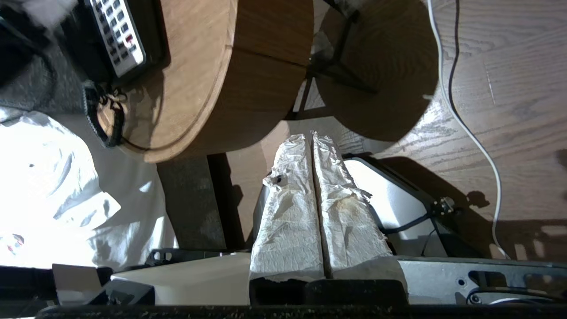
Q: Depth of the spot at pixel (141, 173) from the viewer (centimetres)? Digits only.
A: 85.4
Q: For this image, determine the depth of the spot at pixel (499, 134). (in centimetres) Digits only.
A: 67.8
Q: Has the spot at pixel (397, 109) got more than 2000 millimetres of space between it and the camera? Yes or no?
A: No.
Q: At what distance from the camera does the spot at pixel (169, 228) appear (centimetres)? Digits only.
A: 89.2
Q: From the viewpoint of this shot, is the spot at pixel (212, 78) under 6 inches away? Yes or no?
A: No.
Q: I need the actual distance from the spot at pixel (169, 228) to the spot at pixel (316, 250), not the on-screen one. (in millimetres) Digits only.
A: 922
